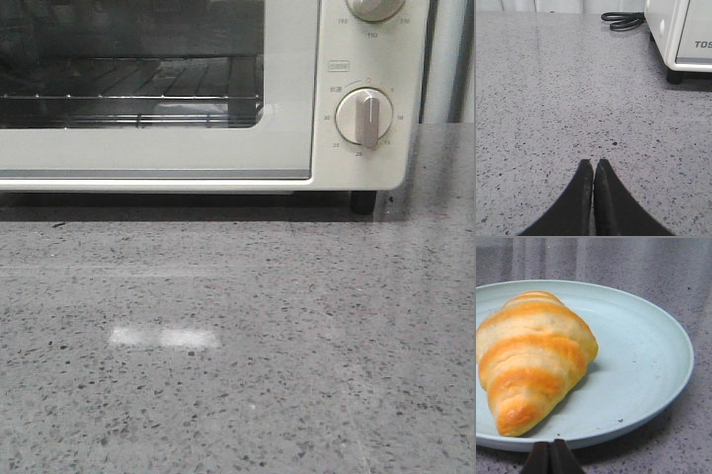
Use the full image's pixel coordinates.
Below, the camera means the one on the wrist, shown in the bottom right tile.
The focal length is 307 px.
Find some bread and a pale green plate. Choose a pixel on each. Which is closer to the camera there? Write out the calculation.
Bread: pixel (531, 358), depth ≈ 17.8 cm
Pale green plate: pixel (644, 380), depth ≈ 21.5 cm
Comparison: 17.8 < 21.5
Closer: bread
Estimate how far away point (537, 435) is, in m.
0.180
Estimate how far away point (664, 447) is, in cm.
17.5
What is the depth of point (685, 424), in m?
0.188
